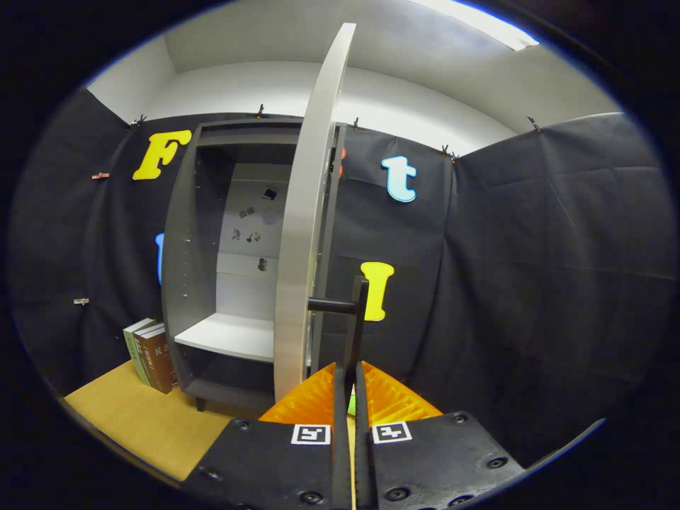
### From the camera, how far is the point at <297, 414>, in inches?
Around 2.9 inches

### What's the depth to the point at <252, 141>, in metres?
Around 0.332 metres

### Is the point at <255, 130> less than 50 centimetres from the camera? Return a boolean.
True

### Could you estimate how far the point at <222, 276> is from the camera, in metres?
Around 0.555 metres

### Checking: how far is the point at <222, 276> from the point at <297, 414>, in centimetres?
Around 56.7 centimetres

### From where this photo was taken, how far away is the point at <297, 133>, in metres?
Around 0.342 metres

